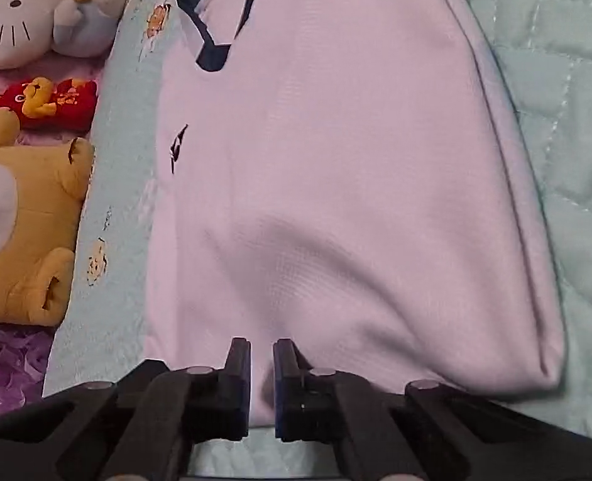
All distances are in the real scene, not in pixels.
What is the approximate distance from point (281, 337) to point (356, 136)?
0.073m

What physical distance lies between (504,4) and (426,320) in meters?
0.091

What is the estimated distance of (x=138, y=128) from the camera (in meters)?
0.545

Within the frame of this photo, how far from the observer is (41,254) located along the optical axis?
823 mm

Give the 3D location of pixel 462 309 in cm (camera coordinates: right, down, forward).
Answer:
(3.9, 1.6, 10.4)

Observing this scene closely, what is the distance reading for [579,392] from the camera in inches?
3.19

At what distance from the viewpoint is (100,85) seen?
1.206 metres

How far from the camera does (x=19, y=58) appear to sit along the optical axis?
1132 millimetres

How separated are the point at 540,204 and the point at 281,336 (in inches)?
3.83

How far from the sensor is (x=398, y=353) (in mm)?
117

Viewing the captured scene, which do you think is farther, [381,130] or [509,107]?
[381,130]

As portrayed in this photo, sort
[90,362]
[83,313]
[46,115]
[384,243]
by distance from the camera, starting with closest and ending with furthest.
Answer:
[384,243] < [90,362] < [83,313] < [46,115]

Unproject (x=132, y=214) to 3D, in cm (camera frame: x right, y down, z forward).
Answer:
(-17.4, -2.8, 48.0)

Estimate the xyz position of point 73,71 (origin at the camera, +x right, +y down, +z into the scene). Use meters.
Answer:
(-0.693, -0.532, 1.292)

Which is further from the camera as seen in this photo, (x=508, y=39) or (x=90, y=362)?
(x=90, y=362)

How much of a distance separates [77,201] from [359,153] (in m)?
0.897

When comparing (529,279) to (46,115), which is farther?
(46,115)

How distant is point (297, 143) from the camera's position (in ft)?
0.564

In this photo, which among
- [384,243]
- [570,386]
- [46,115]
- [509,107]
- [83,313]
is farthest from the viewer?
[46,115]

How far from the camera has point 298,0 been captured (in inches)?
7.90

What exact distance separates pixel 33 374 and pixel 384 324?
3.129 ft

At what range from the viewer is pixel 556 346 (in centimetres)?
8.6

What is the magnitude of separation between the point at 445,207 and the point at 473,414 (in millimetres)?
54
